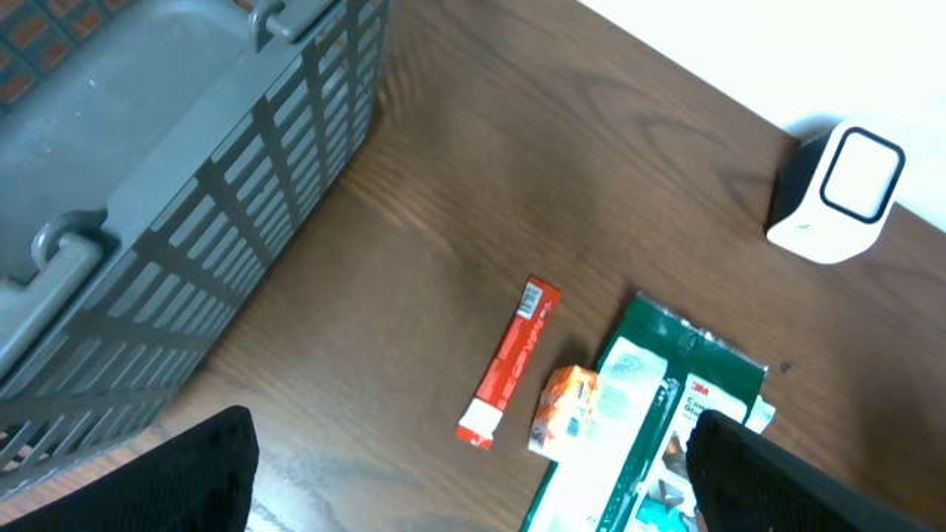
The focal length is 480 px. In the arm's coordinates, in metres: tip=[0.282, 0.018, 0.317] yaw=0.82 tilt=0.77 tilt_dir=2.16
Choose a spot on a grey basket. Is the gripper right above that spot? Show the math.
Grey basket: pixel (166, 219)
Where the gripper would land: (391, 413)
Gap right in the picture ≈ -0.107 m
Gap up in the picture ≈ 0.078 m
Picture right, in the arm's axes = (cos(yaw), sin(yaw)) = (cos(0.82), sin(0.82)) = (0.682, 0.731)
Picture up, in the arm's axes = (-sin(yaw), cos(yaw)) = (-0.731, 0.682)
Move = gap right · picture right + gap up · picture up = -0.107 · (0.682, 0.731) + 0.078 · (-0.731, 0.682) = (-0.130, -0.025) m
Goal = tip + move = (0.282, 0.018) + (-0.130, -0.025) = (0.152, -0.007) m
Distance to move = √((-0.130)² + (-0.025)²) = 0.132 m
Lined up (within 0.02 m)? 0.132 ≥ 0.02, so no
